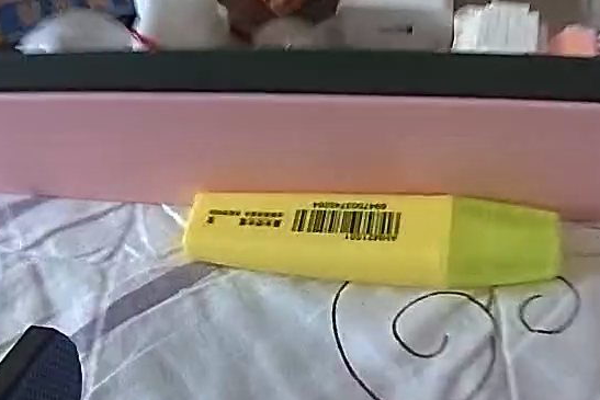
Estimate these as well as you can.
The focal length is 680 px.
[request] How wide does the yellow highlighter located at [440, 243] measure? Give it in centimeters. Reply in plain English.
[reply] Approximately 2.3 centimetres.
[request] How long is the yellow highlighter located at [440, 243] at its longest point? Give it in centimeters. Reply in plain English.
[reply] Roughly 10.2 centimetres at its longest.
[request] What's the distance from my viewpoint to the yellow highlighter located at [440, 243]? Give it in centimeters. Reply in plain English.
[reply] Depth: 17.1 centimetres.
